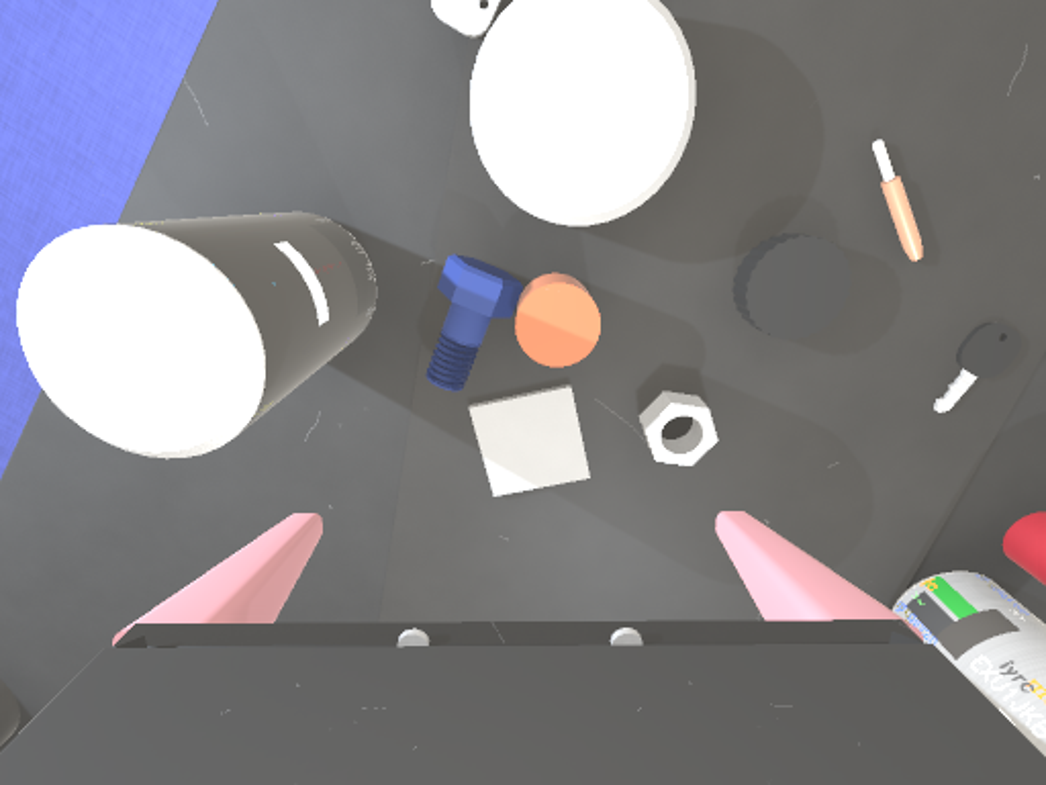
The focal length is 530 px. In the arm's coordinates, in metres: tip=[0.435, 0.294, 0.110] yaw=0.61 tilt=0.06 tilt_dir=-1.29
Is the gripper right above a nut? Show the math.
Nut: at (687, 442)
Going straight down, the gripper lands at: (524, 366)
Gap right in the picture: about 0.084 m
Gap up in the picture: about -0.038 m
Picture right, in the arm's axes = (cos(yaw), sin(yaw)) = (cos(0.61), sin(0.61)) = (0.820, 0.573)
Picture up, in the arm's axes = (-sin(yaw), cos(yaw)) = (-0.573, 0.820)
Move = gap right * picture right + gap up * picture up = 0.084 * (0.820, 0.573) + (-0.038) * (-0.573, 0.820) = (0.091, 0.017) m
New position = tip + move = (0.435, 0.294) + (0.091, 0.017) = (0.526, 0.311) m
Length of the move = sqrt(0.091^2 + 0.017^2) = 0.093 m
Lined up (within 0.02 m)? 0.093 >= 0.02, so no
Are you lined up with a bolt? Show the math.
Bolt: at (468, 315)
Going straight down, the gripper lands at: (524, 366)
Gap right in the picture: about -0.024 m
Gap up in the picture: about 0.032 m
Picture right, in the arm's axes = (cos(yaw), sin(yaw)) = (cos(0.61), sin(0.61)) = (0.820, 0.573)
Picture up, in the arm's axes = (-sin(yaw), cos(yaw)) = (-0.573, 0.820)
Move = gap right * picture right + gap up * picture up = -0.024 * (0.820, 0.573) + 0.032 * (-0.573, 0.820) = (-0.038, 0.012) m
New position = tip + move = (0.435, 0.294) + (-0.038, 0.012) = (0.397, 0.306) m
Length of the move = sqrt((-0.038)^2 + 0.012^2) = 0.040 m
Lined up (within 0.02 m)? 0.040 >= 0.02, so no
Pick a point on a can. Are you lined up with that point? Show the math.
Can: at (188, 324)
Going straight down, the gripper lands at: (524, 366)
Gap right in the picture: about -0.086 m
Gap up in the picture: about 0.049 m
Picture right, in the arm's axes = (cos(yaw), sin(yaw)) = (cos(0.61), sin(0.61)) = (0.820, 0.573)
Picture up, in the arm's axes = (-sin(yaw), cos(yaw)) = (-0.573, 0.820)
Move = gap right * picture right + gap up * picture up = -0.086 * (0.820, 0.573) + 0.049 * (-0.573, 0.820) = (-0.099, -0.009) m
New position = tip + move = (0.435, 0.294) + (-0.099, -0.009) = (0.336, 0.285) m
Length of the move = sqrt((-0.099)^2 + (-0.009)^2) = 0.099 m
Lined up (within 0.02 m)? 0.099 >= 0.02, so no
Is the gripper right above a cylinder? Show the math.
Cylinder: at (556, 319)
Going straight down, the gripper lands at: (524, 366)
Gap right in the picture: about 0.014 m
Gap up in the picture: about 0.030 m
Picture right, in the arm's axes = (cos(yaw), sin(yaw)) = (cos(0.61), sin(0.61)) = (0.820, 0.573)
Picture up, in the arm's axes = (-sin(yaw), cos(yaw)) = (-0.573, 0.820)
Move = gap right * picture right + gap up * picture up = 0.014 * (0.820, 0.573) + 0.030 * (-0.573, 0.820) = (-0.006, 0.033) m
New position = tip + move = (0.435, 0.294) + (-0.006, 0.033) = (0.429, 0.327) m
Length of the move = sqrt((-0.006)^2 + 0.033^2) = 0.034 m
Lined up (within 0.02 m)? 0.034 >= 0.02, so no
